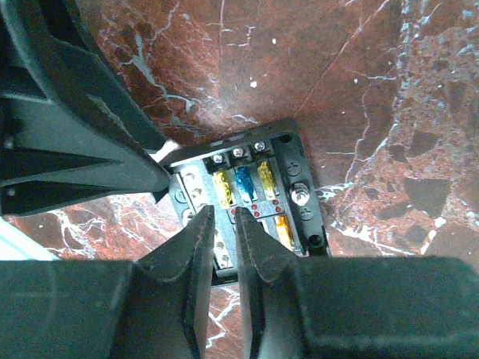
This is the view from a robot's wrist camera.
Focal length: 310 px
[request] is the gripper right of the yellow fuse seen at x=264, y=171
Yes or no?
[reply] no
[request] Do we move right or left to line up with the blue fuse seen at x=243, y=179?
[reply] right
[request] In gripper-forward terms, how far away is the yellow fuse seen at x=264, y=171 from the tips?
[reply] approximately 0.9 inches
